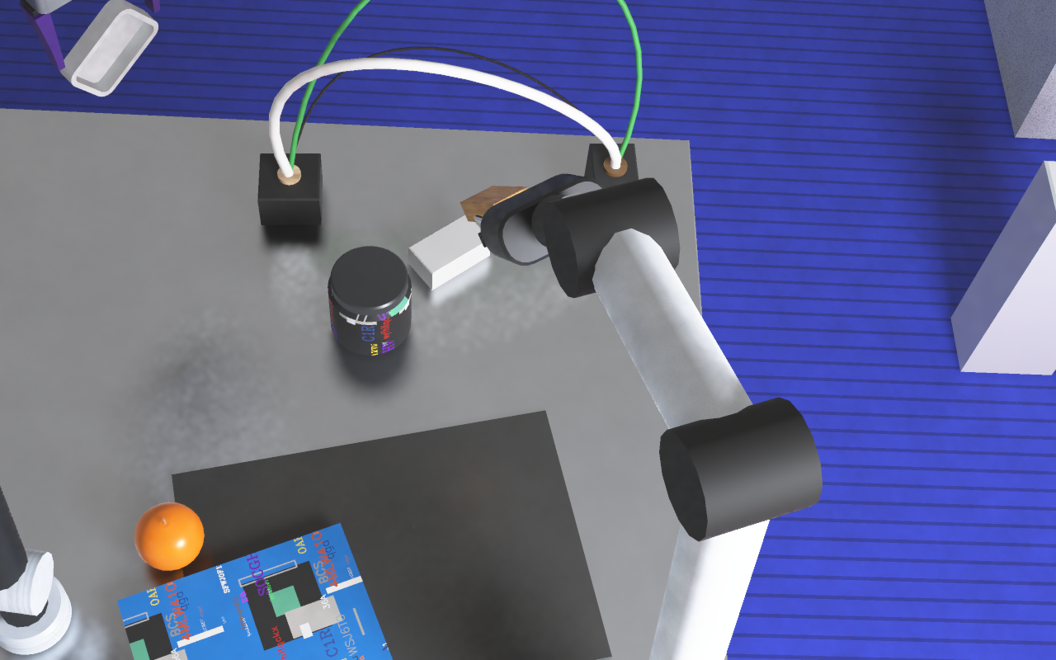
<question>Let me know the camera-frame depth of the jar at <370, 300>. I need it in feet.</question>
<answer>Somewhere near 5.0 ft.</answer>
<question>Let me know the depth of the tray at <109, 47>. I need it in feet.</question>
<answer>Around 4.7 ft.</answer>
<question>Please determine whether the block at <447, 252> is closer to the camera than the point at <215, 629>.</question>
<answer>no</answer>
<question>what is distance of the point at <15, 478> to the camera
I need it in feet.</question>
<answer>That's 4.9 ft.</answer>
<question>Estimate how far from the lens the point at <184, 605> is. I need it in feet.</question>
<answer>I'd estimate 4.6 ft.</answer>
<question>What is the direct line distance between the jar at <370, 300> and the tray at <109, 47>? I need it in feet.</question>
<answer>Straight line: 1.2 ft.</answer>
